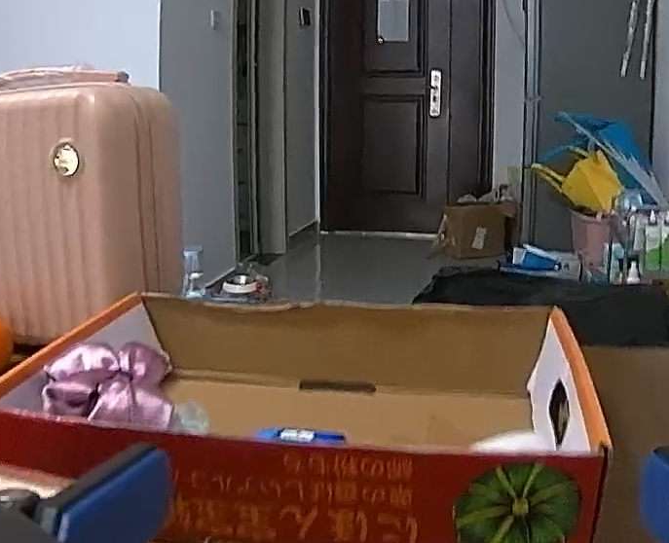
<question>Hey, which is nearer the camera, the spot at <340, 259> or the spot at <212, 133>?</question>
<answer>The spot at <212, 133>.</answer>
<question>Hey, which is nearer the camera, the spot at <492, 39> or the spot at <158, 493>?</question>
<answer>The spot at <158, 493>.</answer>
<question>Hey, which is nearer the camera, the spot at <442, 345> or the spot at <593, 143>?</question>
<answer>The spot at <442, 345>.</answer>
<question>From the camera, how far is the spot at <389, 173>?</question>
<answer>Approximately 4.85 metres.</answer>
